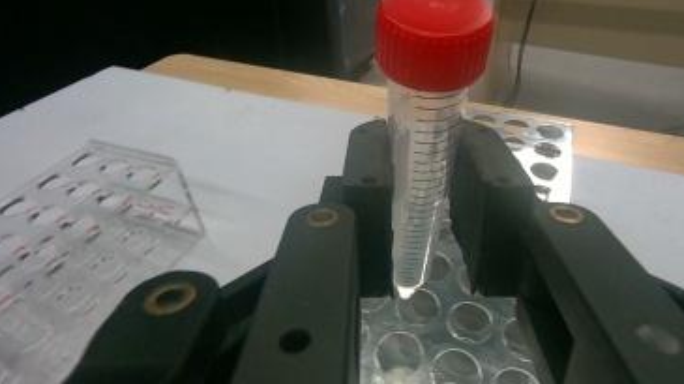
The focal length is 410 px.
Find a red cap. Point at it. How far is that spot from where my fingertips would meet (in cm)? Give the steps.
Where the fingertips would meet: at (423, 183), depth ≈ 11.2 cm
Red cap: at (433, 23), depth ≈ 6.8 cm
Ahead = object depth - fingertip depth = 6.8 - 11.2 = -4.4 cm
Right of the fingertips ≈ -0.2 cm
Down from the fingertips ≈ -2.9 cm
Distance = √(ahead² + right² + down²) = √((-4.4)² + (-0.2)² + (-2.9)²) = 5.3 cm
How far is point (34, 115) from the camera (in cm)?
46.3
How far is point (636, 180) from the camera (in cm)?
36.1
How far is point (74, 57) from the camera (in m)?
1.03
